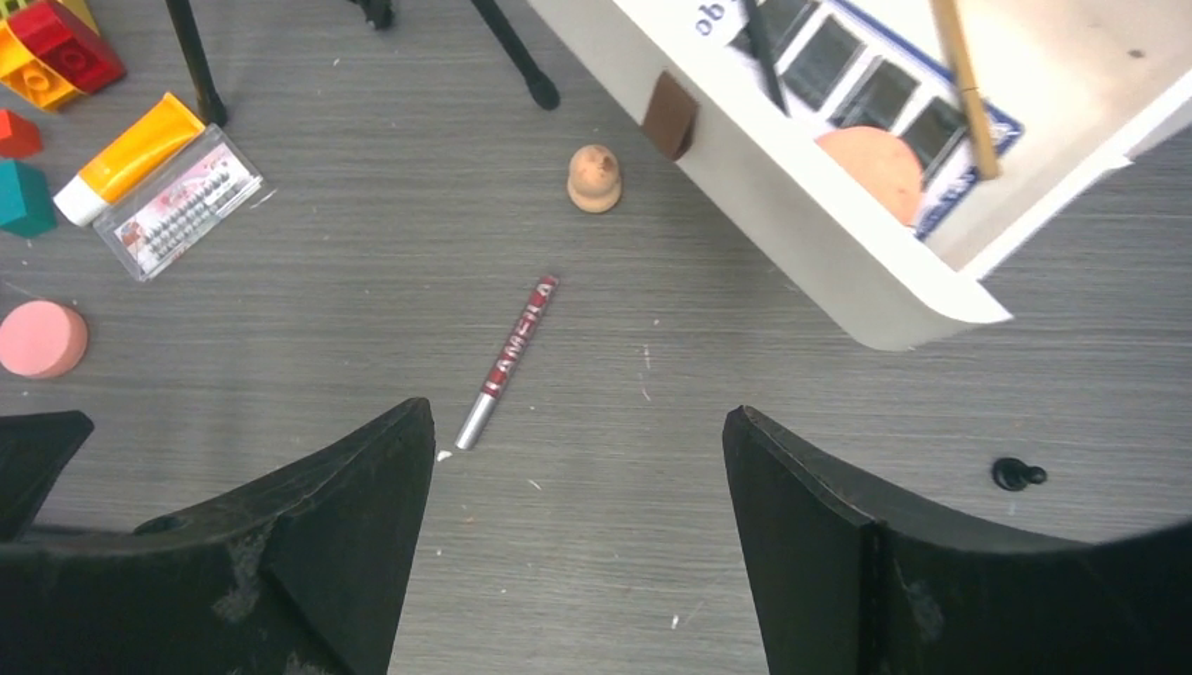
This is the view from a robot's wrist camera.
[request] From the camera's view, to reach the drawer at (x=1081, y=62), which way must the pink round compact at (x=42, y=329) travel horizontally?
[A] right
[B] left
[reply] A
[request] Going by the photo, to move the drawer at (x=1081, y=62) to where the yellow tube is, would you go right or left?
[A] left
[B] right
[reply] A
[request] When the pink round compact is the comparison point, does the drawer at (x=1081, y=62) sit farther from the camera or closer to it?
[A] farther
[B] closer
[reply] B
[request] To head to the pink round compact, should the yellow tube move down or up in the image?
[A] down
[B] up
[reply] A
[request] If the drawer at (x=1081, y=62) is the reference, is the yellow tube farther from the camera or closer?
[A] farther
[B] closer
[reply] A
[request] Looking at the frame, which way is the drawer at (x=1081, y=62) from the pink round compact, up or down?
[A] up
[B] down
[reply] A
